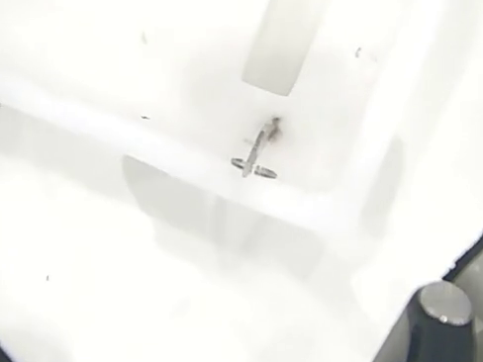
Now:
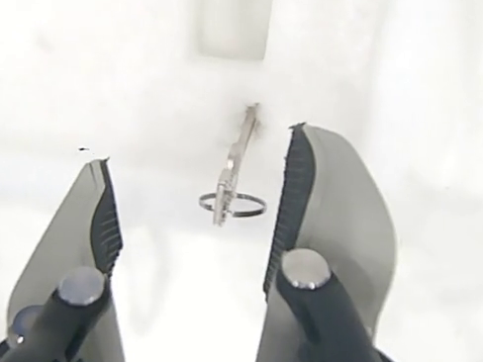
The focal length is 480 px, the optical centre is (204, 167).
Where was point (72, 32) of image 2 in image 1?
[163, 37]
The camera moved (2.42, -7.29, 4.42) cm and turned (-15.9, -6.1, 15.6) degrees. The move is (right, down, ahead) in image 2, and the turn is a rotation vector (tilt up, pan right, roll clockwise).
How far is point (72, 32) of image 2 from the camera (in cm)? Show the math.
Same point in image 1: (163, 37)
Lens distortion: small
Corrected for the turn = (163, 37) rotated by (15.9, 6.1, -15.6) degrees = (155, -107)
Shift in y = -107 - 32 = -139 px
Pixels from centre = -107 - 167 = -274 px
Depth = (focal length * move down - pixels from centre * move ahead) / shift = (480 * (-7.29) - (-274) * 4.42) / (-139) = (-3499.2 - (-1211.08)) / (-139) = -2288.12 / (-139) = 16.5 cm
